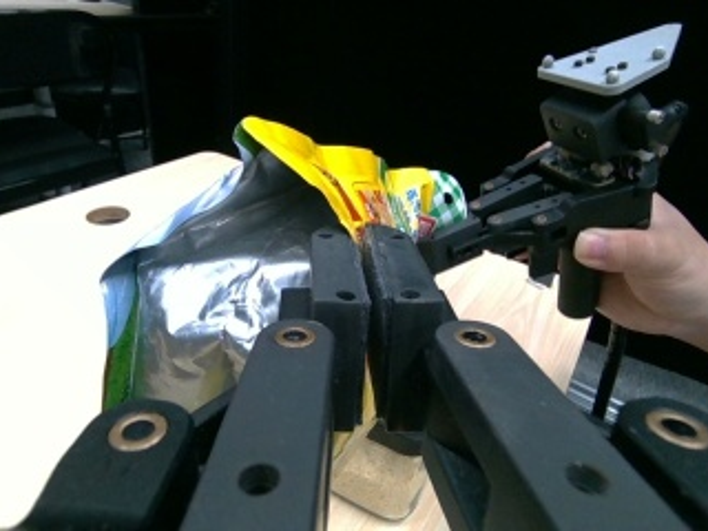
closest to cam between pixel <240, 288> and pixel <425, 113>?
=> That would be pixel <240, 288>.
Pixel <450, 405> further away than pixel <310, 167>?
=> No
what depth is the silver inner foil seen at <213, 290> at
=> The camera is 13.8 cm from the silver inner foil seen at <213, 290>.
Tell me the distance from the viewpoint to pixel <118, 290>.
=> That's 14.0 cm.
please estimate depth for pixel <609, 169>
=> Pixel <609, 169> sits about 27.0 cm away.
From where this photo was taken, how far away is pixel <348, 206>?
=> It's roughly 14.8 cm from the lens.
